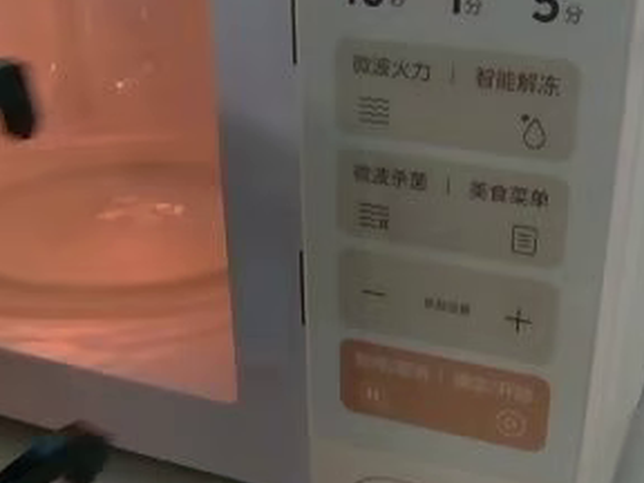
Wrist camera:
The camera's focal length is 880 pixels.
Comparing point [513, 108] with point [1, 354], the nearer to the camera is point [513, 108].
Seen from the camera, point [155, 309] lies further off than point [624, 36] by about 7.8 in.
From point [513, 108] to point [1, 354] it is 9.4 in.
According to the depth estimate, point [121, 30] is 23.8 in from the camera.
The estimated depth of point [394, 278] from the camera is 8.9 in.
